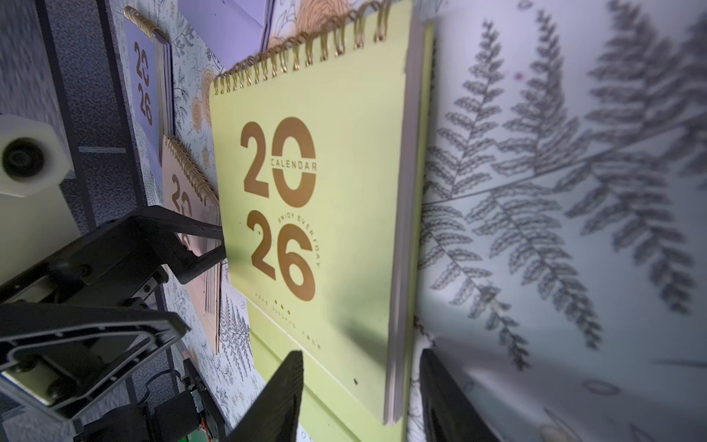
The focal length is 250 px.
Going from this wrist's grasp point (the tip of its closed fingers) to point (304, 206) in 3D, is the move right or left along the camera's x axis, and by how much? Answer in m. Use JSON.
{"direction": "left", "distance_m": 0.023}

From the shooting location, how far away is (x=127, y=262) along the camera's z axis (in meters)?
0.18

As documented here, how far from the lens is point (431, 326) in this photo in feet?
0.31

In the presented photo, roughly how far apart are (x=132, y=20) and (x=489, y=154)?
435mm

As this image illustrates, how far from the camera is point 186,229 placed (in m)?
0.19

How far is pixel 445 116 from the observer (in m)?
0.08

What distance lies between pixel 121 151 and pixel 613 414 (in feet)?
2.66

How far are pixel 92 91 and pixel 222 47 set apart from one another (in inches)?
23.90

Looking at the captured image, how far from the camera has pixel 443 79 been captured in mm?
76

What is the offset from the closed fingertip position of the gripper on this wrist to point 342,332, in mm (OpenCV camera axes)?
(-7, -8, 9)

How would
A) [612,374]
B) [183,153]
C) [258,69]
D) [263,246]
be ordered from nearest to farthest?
[612,374]
[258,69]
[263,246]
[183,153]

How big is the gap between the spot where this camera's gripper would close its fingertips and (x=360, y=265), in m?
0.04

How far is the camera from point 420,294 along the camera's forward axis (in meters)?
0.09

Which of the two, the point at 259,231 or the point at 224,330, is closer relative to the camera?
the point at 259,231

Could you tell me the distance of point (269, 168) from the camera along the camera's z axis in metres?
0.12

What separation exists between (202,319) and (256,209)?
0.29 metres

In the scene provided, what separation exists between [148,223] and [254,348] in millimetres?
125

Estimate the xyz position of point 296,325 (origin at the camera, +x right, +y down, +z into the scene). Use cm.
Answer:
(-3.2, 5.1, 13.2)

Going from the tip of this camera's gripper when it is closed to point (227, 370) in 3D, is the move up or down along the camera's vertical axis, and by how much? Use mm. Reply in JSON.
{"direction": "down", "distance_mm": 121}

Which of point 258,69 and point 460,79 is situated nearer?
point 460,79

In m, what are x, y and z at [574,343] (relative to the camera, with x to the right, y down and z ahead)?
(0.057, 0.029, 0.064)

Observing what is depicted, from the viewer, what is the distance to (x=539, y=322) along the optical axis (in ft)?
0.23

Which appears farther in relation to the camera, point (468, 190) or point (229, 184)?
point (229, 184)

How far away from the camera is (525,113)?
0.06m

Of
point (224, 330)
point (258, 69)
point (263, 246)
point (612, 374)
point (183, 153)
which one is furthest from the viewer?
point (224, 330)

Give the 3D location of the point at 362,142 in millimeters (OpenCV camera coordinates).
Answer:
(2, -24, 80)

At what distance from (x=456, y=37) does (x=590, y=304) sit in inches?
2.98
